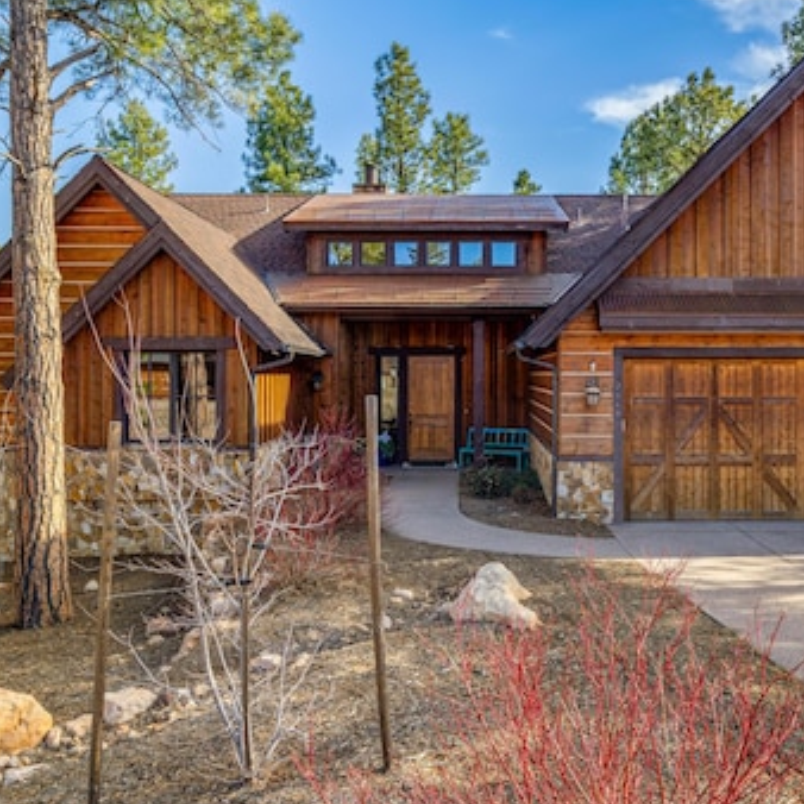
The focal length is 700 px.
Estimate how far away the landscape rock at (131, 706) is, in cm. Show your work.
Edges: (103, 712), (158, 697)
True size ≈ 39.0 cm
Size in the image = sqrt((158 - 103)^2 + (712 - 697)^2) = 57 px
Distance from the camera = focal length * true size / size in the image = 700 * 39.0 / 57 = 478.9 cm
